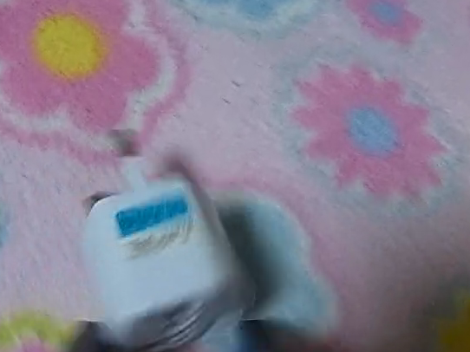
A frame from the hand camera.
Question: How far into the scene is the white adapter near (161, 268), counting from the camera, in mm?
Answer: ~136mm

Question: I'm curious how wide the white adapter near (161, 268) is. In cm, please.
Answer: ~3.2cm

